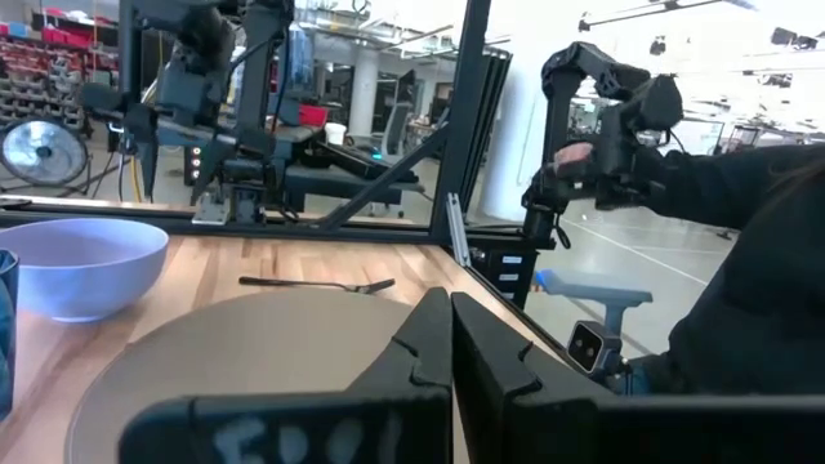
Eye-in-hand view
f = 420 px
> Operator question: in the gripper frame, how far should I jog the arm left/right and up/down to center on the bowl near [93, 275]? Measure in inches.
10.9 inches to the left, then 3.6 inches down
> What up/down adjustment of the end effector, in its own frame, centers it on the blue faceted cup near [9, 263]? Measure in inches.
2.1 inches down
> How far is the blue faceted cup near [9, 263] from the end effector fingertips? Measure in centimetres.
31.9 centimetres
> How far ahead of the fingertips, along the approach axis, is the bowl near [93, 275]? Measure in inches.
8.3 inches
